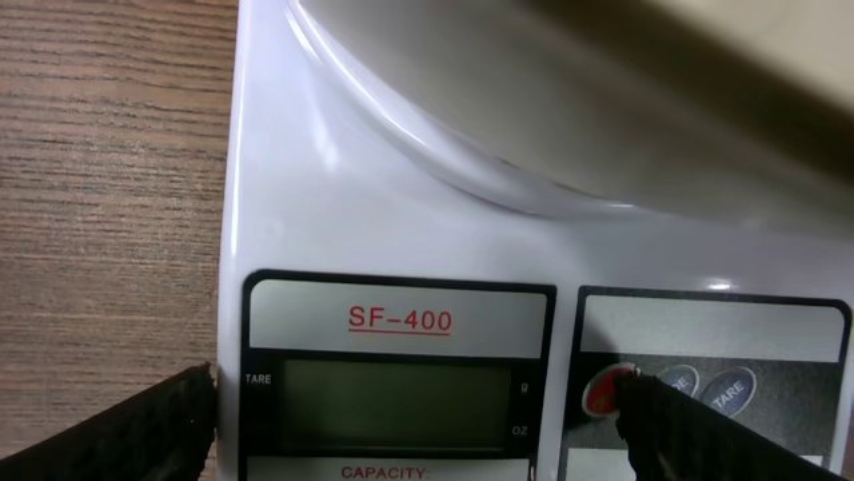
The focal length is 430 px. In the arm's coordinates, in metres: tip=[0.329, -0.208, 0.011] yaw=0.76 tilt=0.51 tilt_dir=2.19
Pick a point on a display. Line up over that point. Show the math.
Display: at (380, 408)
Where the gripper would land: (423, 394)
Gap right in the image ≈ -0.010 m
Gap up in the image ≈ -0.003 m
Image right, in the arm's axes = (cos(yaw), sin(yaw)) = (cos(0.76), sin(0.76)) = (0.725, 0.689)
Image up, in the arm's axes = (-sin(yaw), cos(yaw)) = (-0.689, 0.725)
Move = gap right × image right + gap up × image up = -0.010 × (0.725, 0.689) + (-0.003) × (-0.689, 0.725) = (-0.005, -0.009) m
New position = tip + move = (0.329, -0.208) + (-0.005, -0.009) = (0.324, -0.217) m
Length of the move = √((-0.005)² + (-0.009)²) = 0.010 m
Lined up before moving (within 0.02 m)? 0.010 < 0.02, so yes
